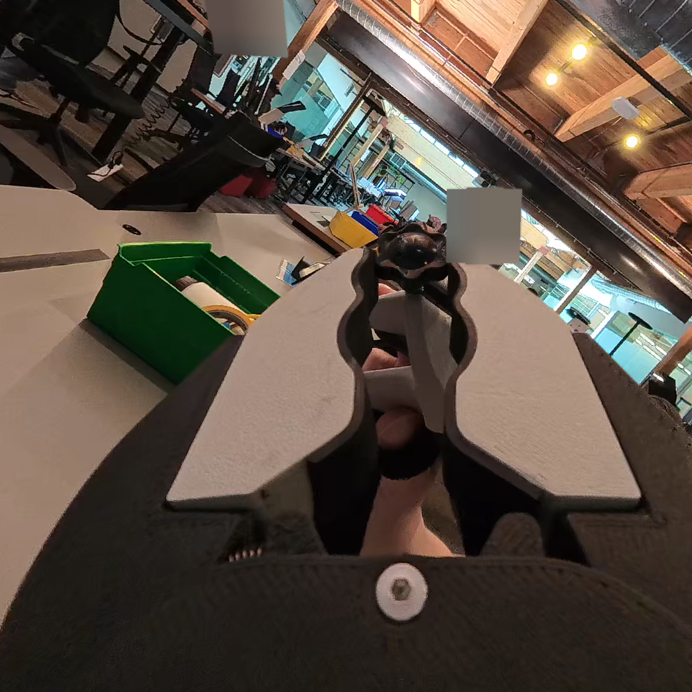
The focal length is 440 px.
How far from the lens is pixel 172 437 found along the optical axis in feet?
0.260

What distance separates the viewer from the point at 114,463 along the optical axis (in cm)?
7.7

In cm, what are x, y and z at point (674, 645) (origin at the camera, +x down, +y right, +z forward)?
(3.1, 3.4, 4.6)

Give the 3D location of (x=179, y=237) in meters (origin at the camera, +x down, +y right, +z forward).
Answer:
(-0.265, -0.368, 1.057)

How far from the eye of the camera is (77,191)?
1.447 meters

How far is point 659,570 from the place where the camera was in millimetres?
54

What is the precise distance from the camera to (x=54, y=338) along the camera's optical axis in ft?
1.711

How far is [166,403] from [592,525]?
0.070 m

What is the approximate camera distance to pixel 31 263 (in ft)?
1.985

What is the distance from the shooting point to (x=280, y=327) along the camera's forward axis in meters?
0.099

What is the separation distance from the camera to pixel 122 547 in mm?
66

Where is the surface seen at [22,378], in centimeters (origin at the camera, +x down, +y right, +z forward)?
(2.0, -28.4, 45.9)

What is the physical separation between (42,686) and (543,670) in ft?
0.167

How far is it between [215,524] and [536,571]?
0.042 m

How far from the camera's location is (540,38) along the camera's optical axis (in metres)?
4.113

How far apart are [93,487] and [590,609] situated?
0.222ft
